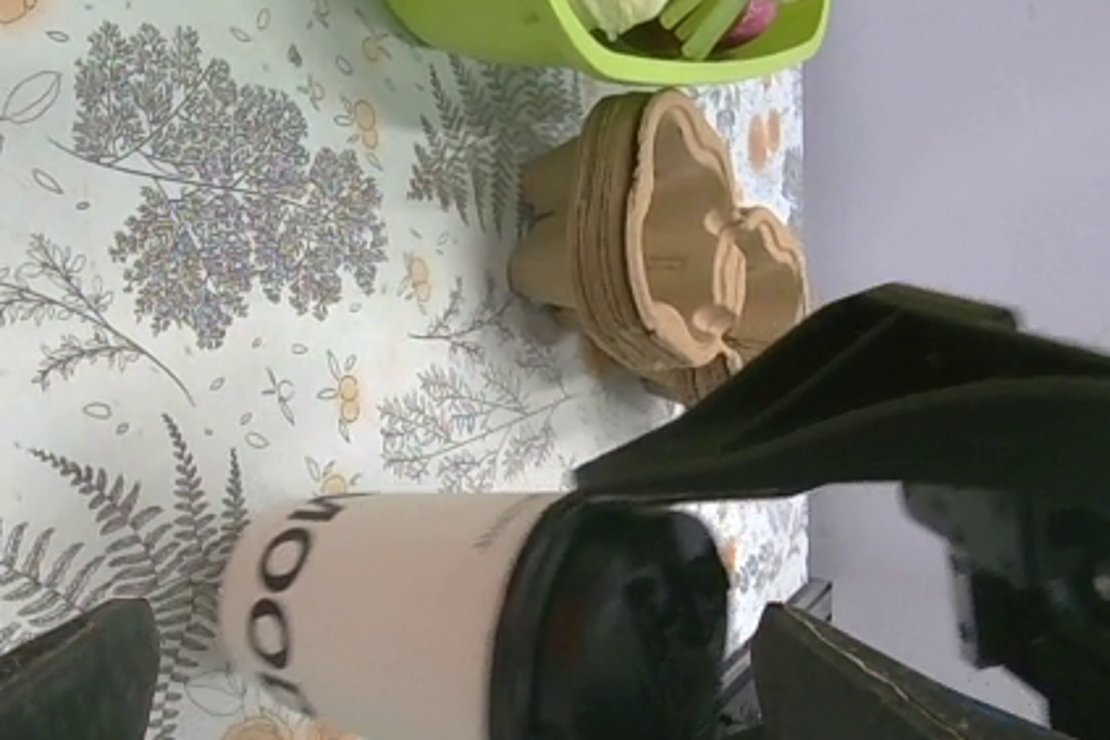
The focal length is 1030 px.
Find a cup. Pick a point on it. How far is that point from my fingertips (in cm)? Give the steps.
Where the fingertips would meet: at (455, 627), depth ≈ 14.9 cm
Cup: at (523, 644), depth ≈ 21.9 cm
Ahead = object depth - fingertip depth = 21.9 - 14.9 = 7.0 cm
Right of the fingertips ≈ 1.4 cm
Down from the fingertips ≈ 1.2 cm
Total distance = sqrt(ahead^2 + right^2 + down^2) = sqrt(7.0^2 + 1.4^2 + 1.2^2) = 7.2 cm
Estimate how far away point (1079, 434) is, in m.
0.161
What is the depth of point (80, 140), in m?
0.266
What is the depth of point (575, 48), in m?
0.322
